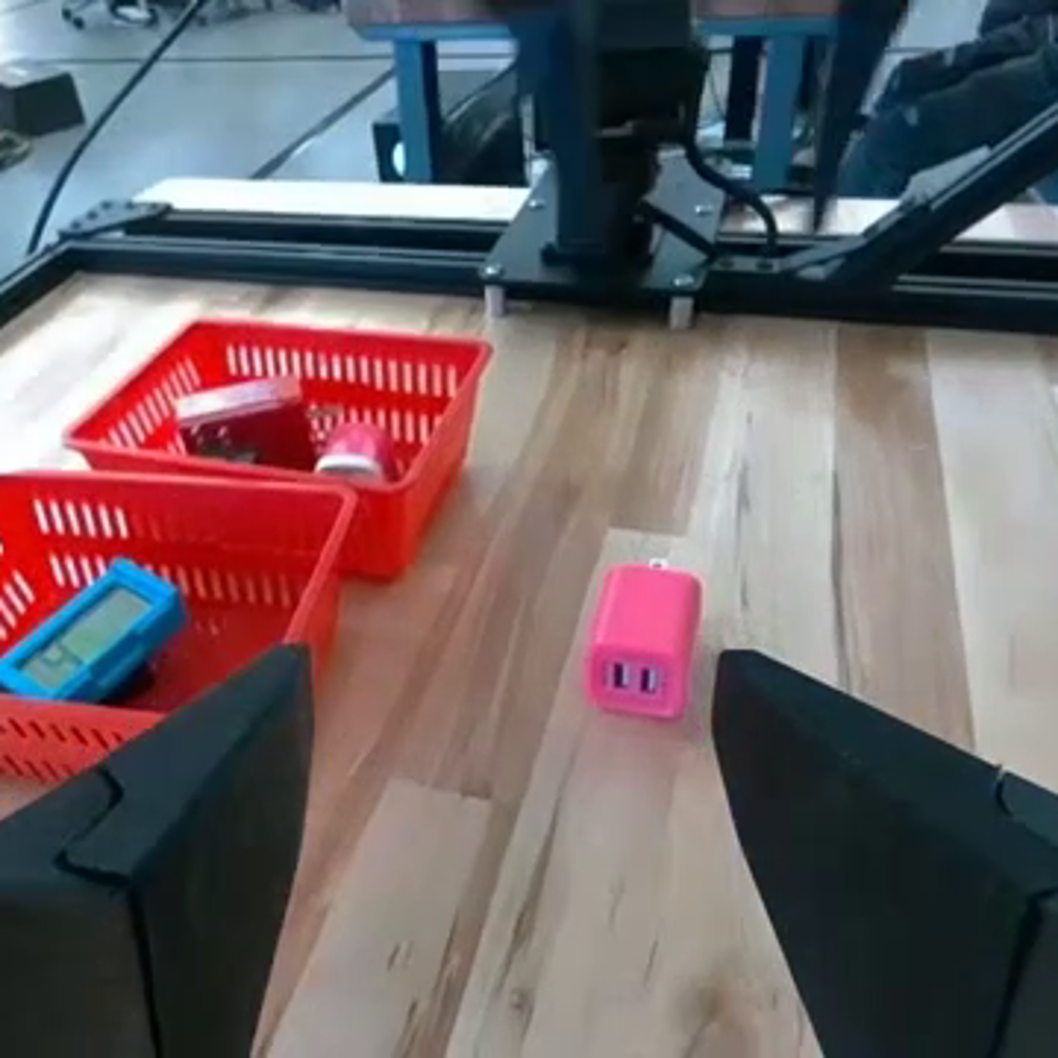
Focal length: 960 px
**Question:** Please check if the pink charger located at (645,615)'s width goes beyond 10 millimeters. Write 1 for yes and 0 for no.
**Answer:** 1

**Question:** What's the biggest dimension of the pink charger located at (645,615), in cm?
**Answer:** I make the pink charger located at (645,615) about 5 centimeters.

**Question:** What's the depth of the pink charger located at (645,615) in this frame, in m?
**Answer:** It's about 0.31 meters away.

